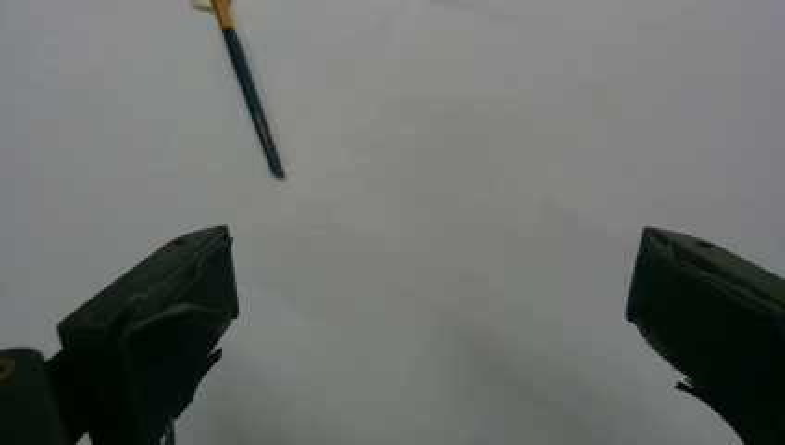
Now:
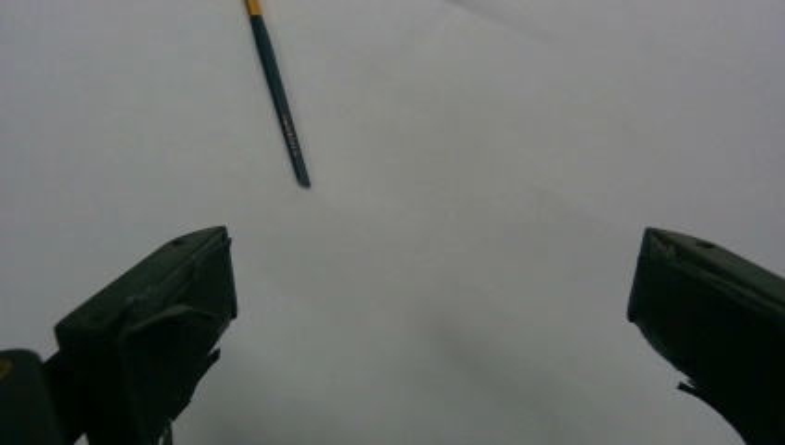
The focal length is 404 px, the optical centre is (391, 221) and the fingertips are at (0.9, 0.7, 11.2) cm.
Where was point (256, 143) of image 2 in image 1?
[233, 144]
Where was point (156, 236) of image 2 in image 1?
[143, 239]
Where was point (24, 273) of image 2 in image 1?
[23, 281]
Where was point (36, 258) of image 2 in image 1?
[33, 266]
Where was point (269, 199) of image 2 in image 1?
[248, 195]
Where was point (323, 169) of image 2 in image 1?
[297, 162]
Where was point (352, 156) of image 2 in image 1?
[325, 147]
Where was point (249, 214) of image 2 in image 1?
[230, 211]
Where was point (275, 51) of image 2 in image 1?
[248, 59]
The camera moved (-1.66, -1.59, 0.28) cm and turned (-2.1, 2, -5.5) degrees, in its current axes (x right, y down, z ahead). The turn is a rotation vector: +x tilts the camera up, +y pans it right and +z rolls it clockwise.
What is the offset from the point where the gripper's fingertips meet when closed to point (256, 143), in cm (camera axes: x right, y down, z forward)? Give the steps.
In image 1: (233, 144)
Lens distortion: small
Corrected for the turn = (233, 144) rotated by (2.1, -2, 5.5) degrees = (224, 111)
Disparity in x = 224 − 256 = -32 px
Pixels from centre = 224 − 391 = -167 px
Depth = (focal length × move right − pixels from centre × move ahead) / disparity = (404 × (-1.66) − (-167) × 0.28) / (-32) = (-670.64 − (-46.76)) / (-32) = -623.88 / (-32) = 19.5 cm
Right of the camera = (x − centre x) × depth / focal length = (256 − 391) × 19.5 / 404 = -6.5 cm
Down from the camera = (y − centre y) × depth / focal length = (143 − 221) × 19.5 / 404 = -3.8 cm
Offset = (right, down, depth) − fingertips = (-6.5, -3.8, 19.5) − (0.9, 0.7, 11.2) = (-7.4, -4.5, 8.3) cm
If I closed now, would that point be between the fingertips? no
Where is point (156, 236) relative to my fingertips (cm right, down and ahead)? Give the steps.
In image 1: (143, 239)
Lens distortion: small
Corrected for the turn = (143, 239) rotated by (2.1, -2, 5.5) degrees = (123, 199)
Disparity in y = 199 − 236 = -37 px
Pixels from centre = 199 − 221 = -22 px
Depth = (focal length × move down − pixels from centre × move ahead) / disparity = (404 × (-1.59) − (-22) × 0.28) / (-37) = (-642.36 − (-6.16)) / (-37) = -636.2 / (-37) = 17.2 cm
Right of the camera = (x − centre x) × depth / focal length = (156 − 391) × 17.2 / 404 = -10.0 cm
Down from the camera = (y − centre y) × depth / focal length = (236 − 221) × 17.2 / 404 = 0.6 cm
Offset = (right, down, depth) − fingertips = (-10.0, 0.6, 17.2) − (0.9, 0.7, 11.2) = (-10.9, -0.1, 6.0) cm
If I closed now, would that point be between the fingertips? no
